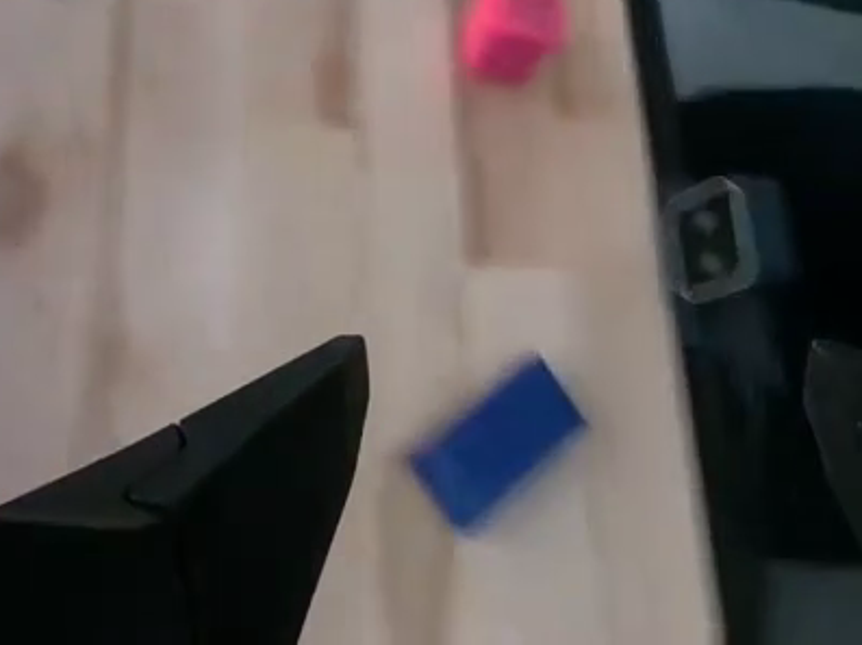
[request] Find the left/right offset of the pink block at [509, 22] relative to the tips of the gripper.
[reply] left: 1.7 cm
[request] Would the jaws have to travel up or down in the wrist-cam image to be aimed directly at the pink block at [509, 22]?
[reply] up
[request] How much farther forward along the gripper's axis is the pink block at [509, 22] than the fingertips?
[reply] 19.9 cm
